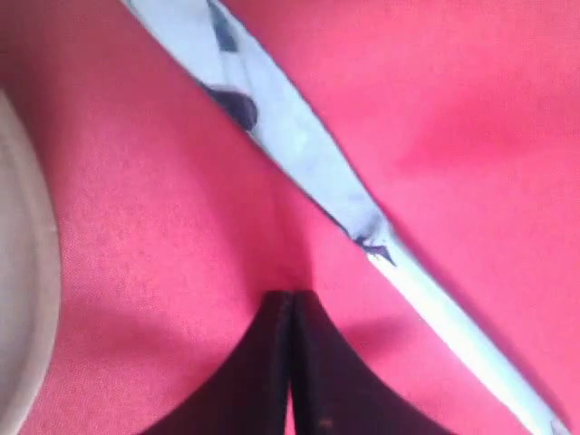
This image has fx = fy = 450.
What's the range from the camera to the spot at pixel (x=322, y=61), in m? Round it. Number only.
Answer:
0.11
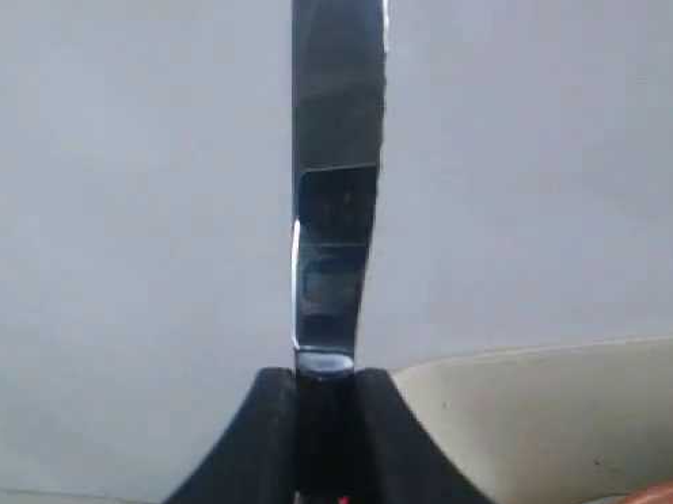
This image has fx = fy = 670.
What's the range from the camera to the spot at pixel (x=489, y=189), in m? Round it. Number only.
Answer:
0.25
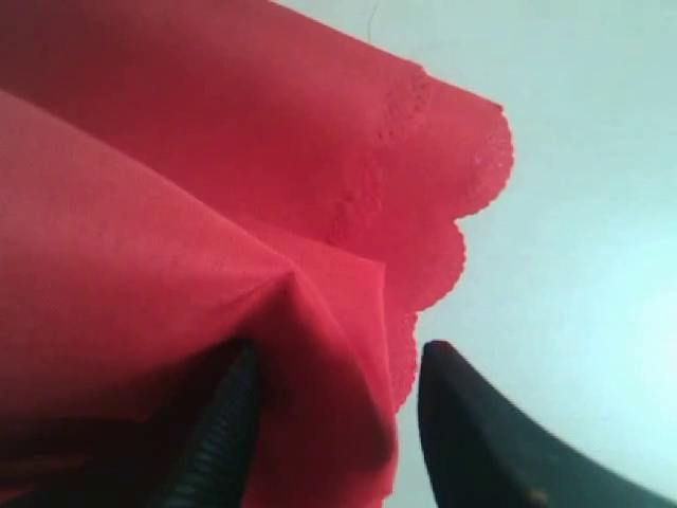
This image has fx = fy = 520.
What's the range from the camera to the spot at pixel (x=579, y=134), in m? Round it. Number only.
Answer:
0.19
